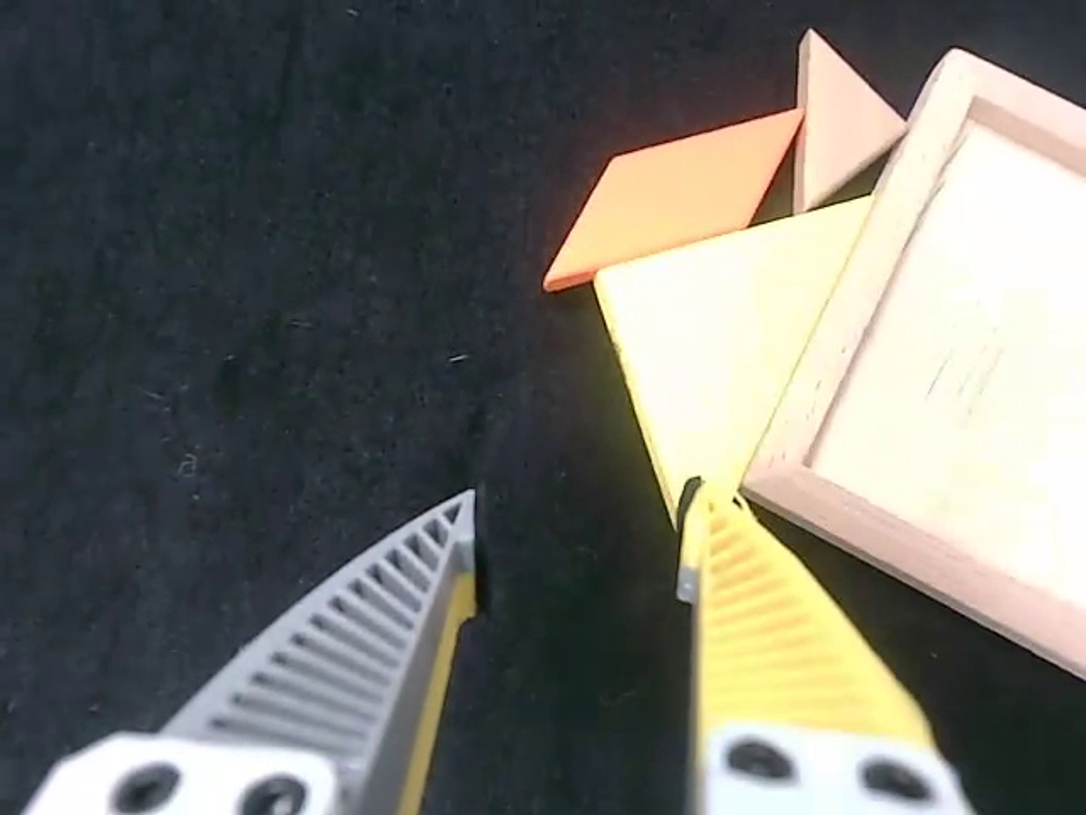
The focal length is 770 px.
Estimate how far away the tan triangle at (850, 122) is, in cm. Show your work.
True span ≈ 2.5 cm
Edge pixels: (802, 121), (904, 125)
Span in pixels = √((904 - 802)² + (125 - 121)²) = 102 px
Depth = focal length × true span / span in pixels = 770 × 2.5 / 102 = 18.9 cm
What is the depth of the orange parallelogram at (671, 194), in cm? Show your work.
True span ≈ 2.5 cm
Edge pixels: (655, 146), (688, 243)
Span in pixels = √((688 - 655)² + (243 - 146)²) = 102 px
Depth = focal length × true span / span in pixels = 770 × 2.5 / 102 = 18.9 cm
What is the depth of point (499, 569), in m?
0.166
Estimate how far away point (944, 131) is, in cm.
18.1
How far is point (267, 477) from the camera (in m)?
0.169
